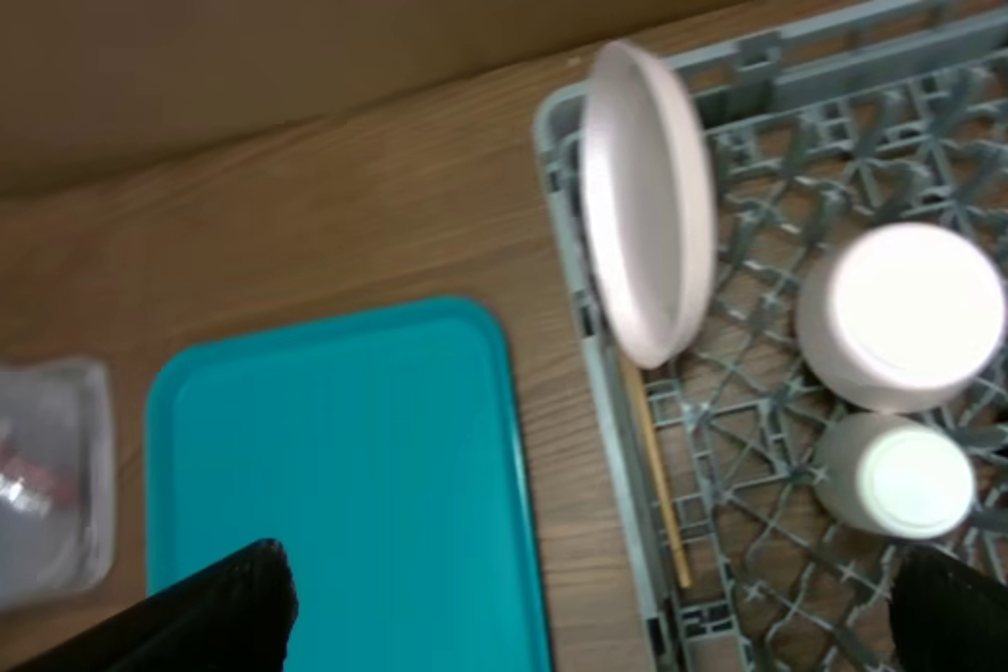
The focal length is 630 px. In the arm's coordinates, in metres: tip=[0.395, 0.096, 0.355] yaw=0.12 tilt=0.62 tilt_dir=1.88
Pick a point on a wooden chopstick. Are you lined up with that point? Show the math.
Wooden chopstick: pixel (658, 475)
Going straight down, the gripper lands at: (656, 485)
Gap right in the picture ≈ 0.001 m
Gap up in the picture ≈ 0.006 m
Picture right, in the arm's axes = (cos(yaw), sin(yaw)) = (cos(0.12), sin(0.12)) = (0.993, 0.120)
Picture up, in the arm's axes = (-sin(yaw), cos(yaw)) = (-0.120, 0.993)
Move = gap right × picture right + gap up × picture up = 0.001 × (0.993, 0.120) + 0.006 × (-0.120, 0.993) = (0.000, 0.006) m
Target = tip + move = (0.395, 0.096) + (0.000, 0.006) = (0.395, 0.102) m
Distance to move = √(0.000² + 0.006²) = 0.006 m
Lined up (within 0.02 m)? 0.006 < 0.02, so yes
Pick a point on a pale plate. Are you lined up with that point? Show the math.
Pale plate: pixel (642, 194)
Going straight down, the gripper lands at: (656, 485)
Gap right in the picture ≈ -0.005 m
Gap up in the picture ≈ 0.173 m
Picture right, in the arm's axes = (cos(yaw), sin(yaw)) = (cos(0.12), sin(0.12)) = (0.993, 0.120)
Picture up, in the arm's axes = (-sin(yaw), cos(yaw)) = (-0.120, 0.993)
Move = gap right × picture right + gap up × picture up = -0.005 × (0.993, 0.120) + 0.173 × (-0.120, 0.993) = (-0.026, 0.171) m
Target = tip + move = (0.395, 0.096) + (-0.026, 0.171) = (0.369, 0.267) m
Distance to move = √((-0.026)² + 0.171²) = 0.173 m
Lined up (within 0.02 m)? 0.173 ≥ 0.02, so no
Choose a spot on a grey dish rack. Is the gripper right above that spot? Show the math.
Grey dish rack: pixel (553, 144)
Going straight down, the gripper lands at: (656, 485)
Gap right in the picture ≈ -0.063 m
Gap up in the picture ≈ 0.217 m
Picture right, in the arm's axes = (cos(yaw), sin(yaw)) = (cos(0.12), sin(0.12)) = (0.993, 0.120)
Picture up, in the arm's axes = (-sin(yaw), cos(yaw)) = (-0.120, 0.993)
Move = gap right × picture right + gap up × picture up = -0.063 × (0.993, 0.120) + 0.217 × (-0.120, 0.993) = (-0.089, 0.208) m
Target = tip + move = (0.395, 0.096) + (-0.089, 0.208) = (0.306, 0.304) m
Distance to move = √((-0.089)² + 0.208²) = 0.226 m
Lined up (within 0.02 m)? 0.226 ≥ 0.02, so no
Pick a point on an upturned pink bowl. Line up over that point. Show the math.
Upturned pink bowl: pixel (902, 316)
Going straight down, the gripper lands at: (656, 485)
Gap right in the picture ≈ 0.142 m
Gap up in the picture ≈ 0.099 m
Picture right, in the arm's axes = (cos(yaw), sin(yaw)) = (cos(0.12), sin(0.12)) = (0.993, 0.120)
Picture up, in the arm's axes = (-sin(yaw), cos(yaw)) = (-0.120, 0.993)
Move = gap right × picture right + gap up × picture up = 0.142 × (0.993, 0.120) + 0.099 × (-0.120, 0.993) = (0.129, 0.115) m
Target = tip + move = (0.395, 0.096) + (0.129, 0.115) = (0.524, 0.211) m
Distance to move = √(0.129² + 0.115²) = 0.173 m
Lined up already (within 0.02 m)? 0.173 ≥ 0.02, so no
